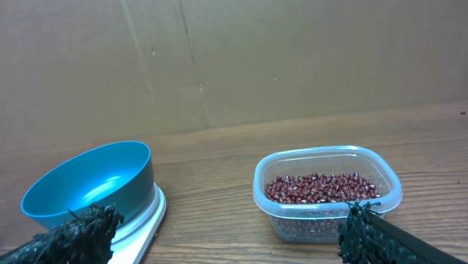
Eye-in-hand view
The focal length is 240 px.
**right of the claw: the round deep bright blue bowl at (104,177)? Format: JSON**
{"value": false}

